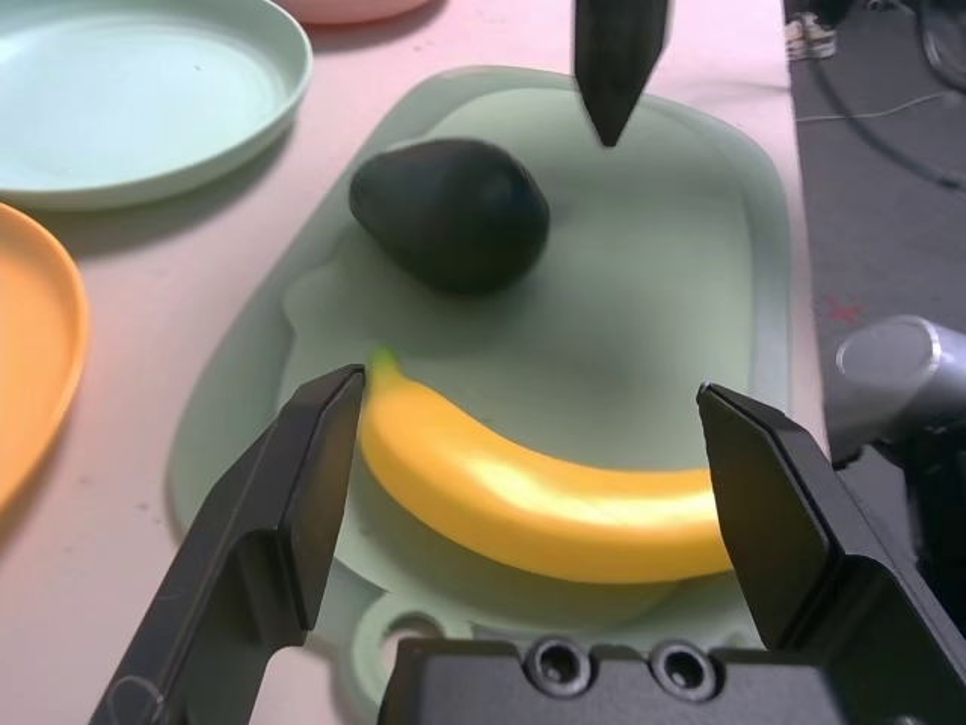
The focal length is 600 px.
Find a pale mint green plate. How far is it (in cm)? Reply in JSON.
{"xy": [655, 295], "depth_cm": 26.6}
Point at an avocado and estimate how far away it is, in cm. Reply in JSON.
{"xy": [450, 207], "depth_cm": 22.5}
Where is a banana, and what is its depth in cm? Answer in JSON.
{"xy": [551, 517], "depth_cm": 17.7}
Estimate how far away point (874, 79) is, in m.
2.008
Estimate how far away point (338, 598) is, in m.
0.185
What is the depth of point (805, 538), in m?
0.085
